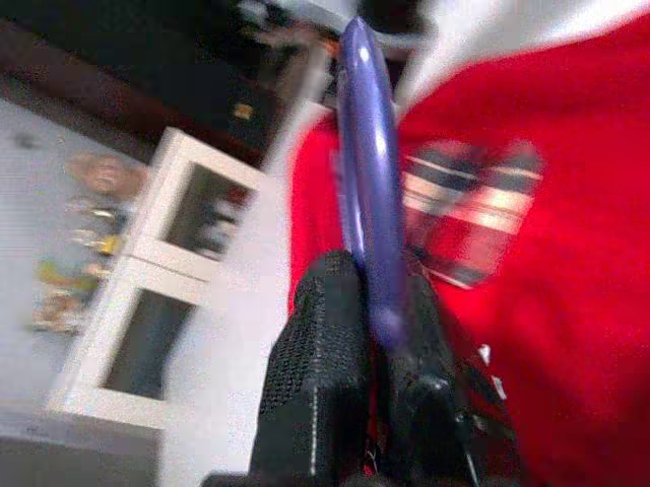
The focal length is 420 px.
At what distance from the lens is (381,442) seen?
2.73 inches

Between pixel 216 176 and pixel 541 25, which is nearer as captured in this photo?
pixel 541 25

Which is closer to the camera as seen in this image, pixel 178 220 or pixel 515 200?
pixel 515 200

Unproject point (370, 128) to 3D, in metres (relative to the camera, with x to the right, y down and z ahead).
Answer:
(0.007, -0.018, 0.064)

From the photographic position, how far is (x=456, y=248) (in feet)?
0.809

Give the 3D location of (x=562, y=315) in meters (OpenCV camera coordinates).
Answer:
(0.101, 0.030, 0.176)

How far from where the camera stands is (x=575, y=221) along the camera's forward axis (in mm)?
191

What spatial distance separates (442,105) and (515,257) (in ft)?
0.405

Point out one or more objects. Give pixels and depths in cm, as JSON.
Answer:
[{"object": "purple bar", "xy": [371, 184], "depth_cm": 6.2}]

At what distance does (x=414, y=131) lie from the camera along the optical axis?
1.010 feet

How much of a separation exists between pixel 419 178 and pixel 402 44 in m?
0.090

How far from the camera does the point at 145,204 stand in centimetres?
104.8

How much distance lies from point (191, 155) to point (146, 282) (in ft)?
1.198

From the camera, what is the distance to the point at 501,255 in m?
0.222

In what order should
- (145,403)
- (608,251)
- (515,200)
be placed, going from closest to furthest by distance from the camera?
(608,251) < (515,200) < (145,403)

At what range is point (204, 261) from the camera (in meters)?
1.096

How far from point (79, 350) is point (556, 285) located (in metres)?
1.019

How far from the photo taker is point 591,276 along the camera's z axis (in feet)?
0.568
